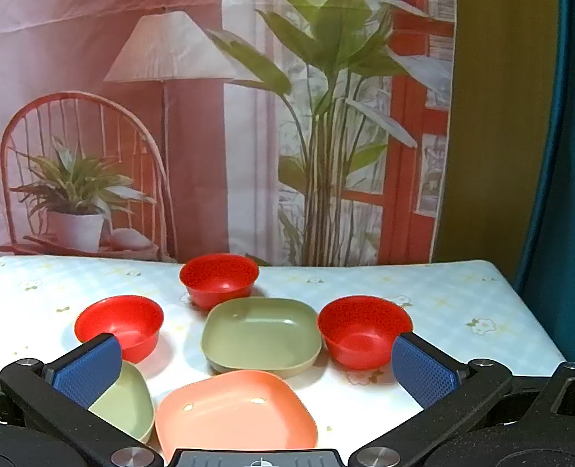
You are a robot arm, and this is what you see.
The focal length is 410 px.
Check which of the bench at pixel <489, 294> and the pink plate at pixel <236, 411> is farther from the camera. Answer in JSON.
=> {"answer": "bench"}
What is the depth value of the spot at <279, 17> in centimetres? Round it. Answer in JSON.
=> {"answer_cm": 64}
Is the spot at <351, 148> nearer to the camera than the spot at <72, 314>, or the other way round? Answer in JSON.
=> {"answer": "spot at <72, 314>"}
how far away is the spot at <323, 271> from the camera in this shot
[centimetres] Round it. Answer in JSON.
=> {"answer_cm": 73}
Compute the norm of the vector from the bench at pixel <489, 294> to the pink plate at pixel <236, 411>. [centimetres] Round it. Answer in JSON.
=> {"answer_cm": 46}
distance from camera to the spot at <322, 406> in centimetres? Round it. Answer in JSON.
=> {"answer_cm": 43}
